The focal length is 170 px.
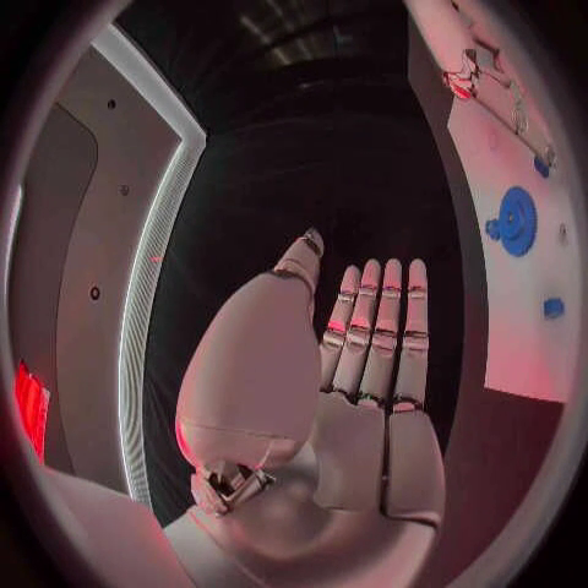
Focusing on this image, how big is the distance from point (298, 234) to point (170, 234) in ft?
3.357

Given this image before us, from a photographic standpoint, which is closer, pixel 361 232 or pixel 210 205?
pixel 361 232

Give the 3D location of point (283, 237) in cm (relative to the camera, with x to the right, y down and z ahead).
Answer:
(-5.2, -19.6, 69.6)

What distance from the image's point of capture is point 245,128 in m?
1.086

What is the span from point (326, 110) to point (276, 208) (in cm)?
75.4

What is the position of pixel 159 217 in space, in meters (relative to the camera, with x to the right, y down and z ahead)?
(-1.099, -0.495, 1.016)

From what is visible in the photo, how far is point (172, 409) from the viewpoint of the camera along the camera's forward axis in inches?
25.83

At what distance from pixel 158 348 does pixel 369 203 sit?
1.288 metres

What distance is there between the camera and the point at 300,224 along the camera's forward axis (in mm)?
687

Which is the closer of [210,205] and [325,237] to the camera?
[325,237]

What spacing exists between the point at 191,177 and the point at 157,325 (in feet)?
3.395

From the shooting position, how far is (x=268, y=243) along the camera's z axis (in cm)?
71.0

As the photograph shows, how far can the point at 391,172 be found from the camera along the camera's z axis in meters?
0.623

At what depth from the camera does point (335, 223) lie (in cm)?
64.4

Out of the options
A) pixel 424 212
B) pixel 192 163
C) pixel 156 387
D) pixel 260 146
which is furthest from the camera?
pixel 192 163

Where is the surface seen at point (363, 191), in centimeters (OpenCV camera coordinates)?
(29.6, -36.0, 64.2)

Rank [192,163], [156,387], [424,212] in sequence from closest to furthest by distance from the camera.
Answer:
1. [424,212]
2. [156,387]
3. [192,163]

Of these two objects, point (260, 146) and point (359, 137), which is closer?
point (359, 137)

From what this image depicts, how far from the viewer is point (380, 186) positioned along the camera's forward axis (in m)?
0.624

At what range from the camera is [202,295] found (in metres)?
0.755

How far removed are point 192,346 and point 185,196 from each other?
1.002 m

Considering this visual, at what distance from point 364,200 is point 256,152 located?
2.476ft

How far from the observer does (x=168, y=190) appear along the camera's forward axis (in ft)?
3.505
